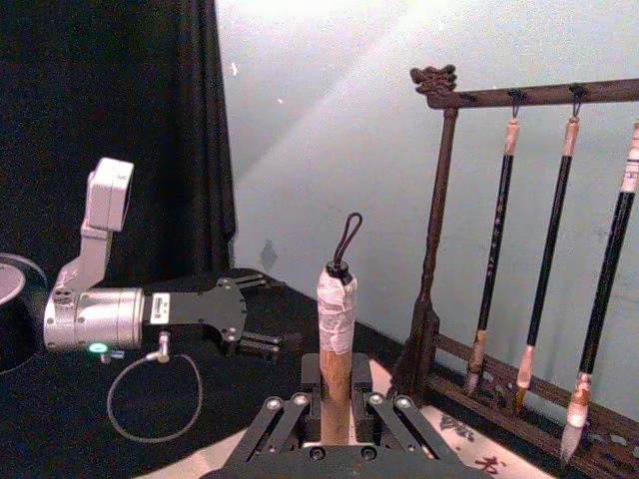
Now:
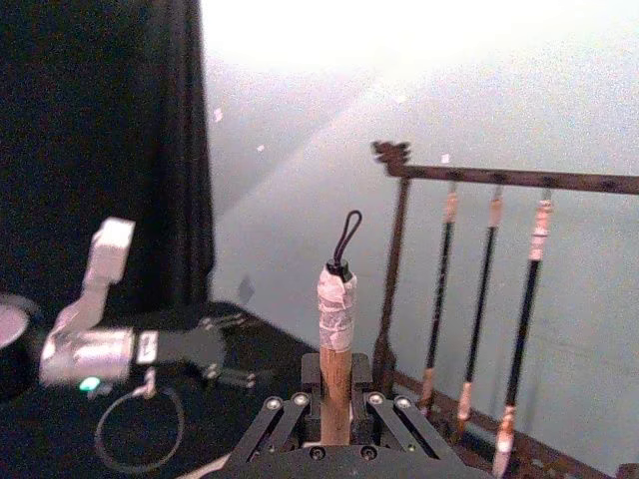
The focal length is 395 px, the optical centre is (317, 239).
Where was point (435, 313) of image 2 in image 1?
[490, 266]
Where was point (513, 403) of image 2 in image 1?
[590, 369]
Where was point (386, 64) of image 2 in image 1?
out of view
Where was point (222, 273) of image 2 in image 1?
[243, 240]
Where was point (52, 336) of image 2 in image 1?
[53, 295]
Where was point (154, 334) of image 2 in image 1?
[166, 295]
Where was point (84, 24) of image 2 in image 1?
out of view
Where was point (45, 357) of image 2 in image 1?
[48, 318]
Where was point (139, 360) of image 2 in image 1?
[150, 323]
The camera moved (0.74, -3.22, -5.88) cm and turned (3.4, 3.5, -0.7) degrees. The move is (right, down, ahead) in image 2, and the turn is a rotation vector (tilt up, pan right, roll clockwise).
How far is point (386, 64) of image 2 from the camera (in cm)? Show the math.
Match in image 1: out of view, so can't triangulate
Estimated depth ≈ 57.9 cm
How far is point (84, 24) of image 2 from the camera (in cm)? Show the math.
Match in image 1: out of view, so can't triangulate
Estimated depth ≈ 81.0 cm
